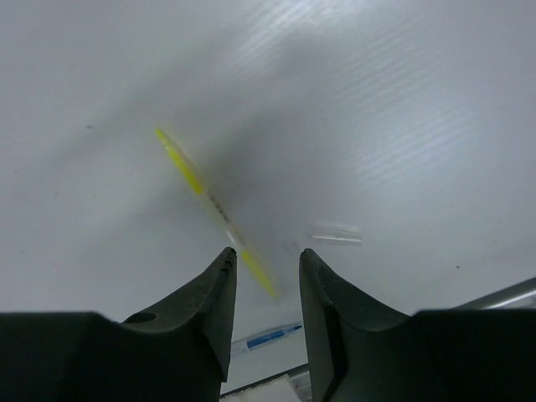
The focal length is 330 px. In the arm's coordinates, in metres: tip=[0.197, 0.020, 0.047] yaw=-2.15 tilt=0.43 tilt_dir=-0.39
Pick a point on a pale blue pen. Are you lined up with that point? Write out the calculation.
Pale blue pen: pixel (260, 339)
Spot straight below the gripper: (277, 199)
Error right in the image ≈ -0.014 m
Error up in the image ≈ -0.120 m
Image right, in the arm's axes = (cos(yaw), sin(yaw)) = (cos(-2.15), sin(-2.15)) = (-0.547, -0.837)
Image up, in the arm's axes = (-sin(yaw), cos(yaw)) = (0.837, -0.547)
Move = error right × image right + error up × image up = -0.014 × (-0.547, -0.837) + (-0.120) × (0.837, -0.547) = (-0.093, 0.077) m
Goal = tip + move = (0.197, 0.020) + (-0.093, 0.077) = (0.104, 0.097) m
Distance to move = √((-0.093)² + 0.077²) = 0.121 m
Lined up (within 0.02 m)? 0.121 ≥ 0.02, so no
